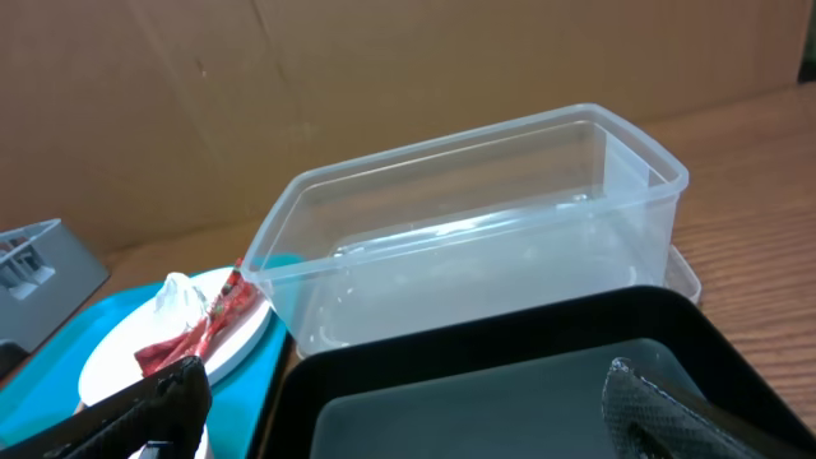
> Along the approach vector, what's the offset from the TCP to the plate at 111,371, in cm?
Roughly 22.4 cm.
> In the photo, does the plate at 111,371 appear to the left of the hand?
Yes.
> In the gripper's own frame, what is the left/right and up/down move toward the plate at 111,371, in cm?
Left 28.0 cm, then down 21.5 cm.
